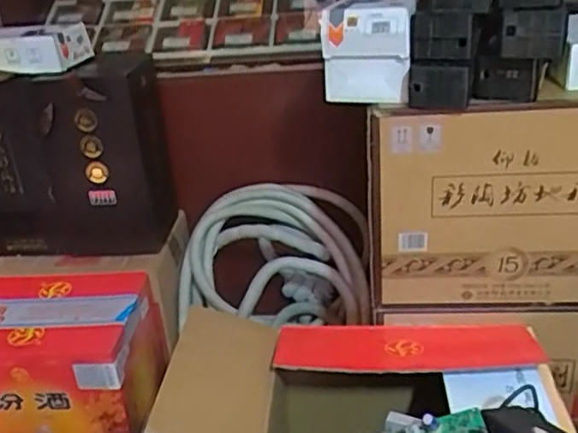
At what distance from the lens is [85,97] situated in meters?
1.09

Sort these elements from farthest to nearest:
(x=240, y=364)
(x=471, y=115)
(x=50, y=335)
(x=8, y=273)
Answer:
(x=8, y=273)
(x=50, y=335)
(x=240, y=364)
(x=471, y=115)

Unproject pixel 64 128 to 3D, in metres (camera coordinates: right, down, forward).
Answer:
(-0.395, -0.155, 1.143)

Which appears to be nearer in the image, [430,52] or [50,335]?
[430,52]

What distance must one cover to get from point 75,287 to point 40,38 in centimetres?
44.2

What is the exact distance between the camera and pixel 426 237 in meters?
0.94

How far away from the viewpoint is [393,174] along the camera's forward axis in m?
0.91

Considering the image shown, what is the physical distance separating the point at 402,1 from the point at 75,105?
22.87 inches

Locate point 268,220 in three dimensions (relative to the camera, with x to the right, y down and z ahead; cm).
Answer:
(-4.2, 0.8, 132.0)

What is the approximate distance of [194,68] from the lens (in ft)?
4.20

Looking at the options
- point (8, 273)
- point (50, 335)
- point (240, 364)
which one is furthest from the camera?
point (8, 273)

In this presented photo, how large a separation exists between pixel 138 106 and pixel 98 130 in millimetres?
88

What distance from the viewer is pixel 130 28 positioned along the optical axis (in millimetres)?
1302

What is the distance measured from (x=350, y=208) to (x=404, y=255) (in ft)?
1.40

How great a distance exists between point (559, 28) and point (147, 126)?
71.8 centimetres

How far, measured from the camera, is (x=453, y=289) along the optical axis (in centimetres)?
98.4

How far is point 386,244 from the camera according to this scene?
95.3cm

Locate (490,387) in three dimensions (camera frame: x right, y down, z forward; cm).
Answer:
(27.4, 23.3, 89.7)

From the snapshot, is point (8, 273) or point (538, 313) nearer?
point (538, 313)

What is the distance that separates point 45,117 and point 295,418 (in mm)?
666

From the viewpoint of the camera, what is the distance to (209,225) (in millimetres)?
1292

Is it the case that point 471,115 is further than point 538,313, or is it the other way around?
point 538,313

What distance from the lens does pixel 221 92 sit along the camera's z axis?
1386mm
